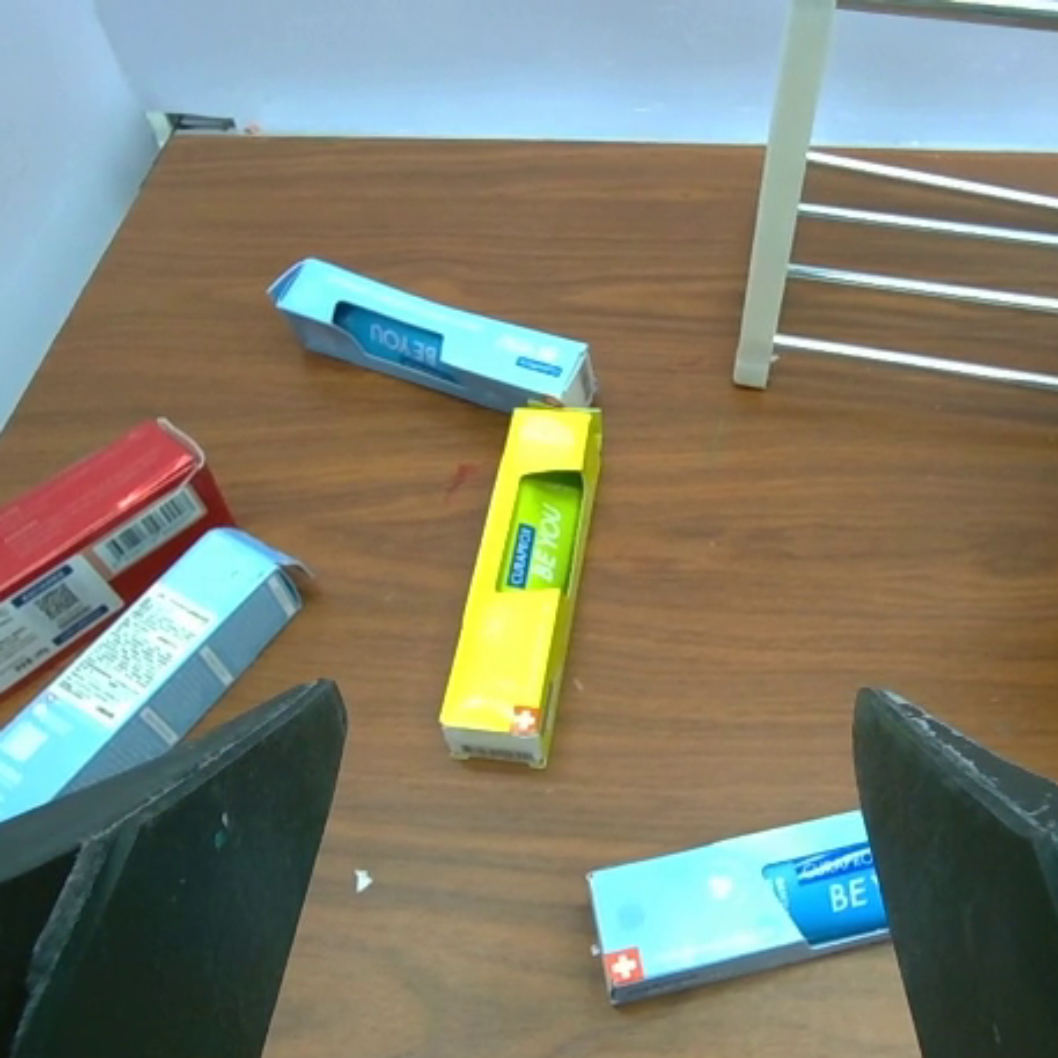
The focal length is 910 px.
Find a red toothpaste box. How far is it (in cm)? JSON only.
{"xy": [24, 579], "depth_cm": 34.4}
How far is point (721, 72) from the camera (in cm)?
59.6
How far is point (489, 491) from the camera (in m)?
0.429
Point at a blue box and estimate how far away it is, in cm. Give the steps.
Location: (482, 359)
Opposite edges: (269, 291), (594, 393)
Span in the image = √((594 - 269)² + (393 - 291)²) = 341 px
Physical span ≈ 17.4 cm
Distance = focal length · physical span / span in the image = 910 · 17.4 / 341 = 46.4 cm
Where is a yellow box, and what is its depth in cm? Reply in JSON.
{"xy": [498, 711], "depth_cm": 32.7}
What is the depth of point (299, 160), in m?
0.584
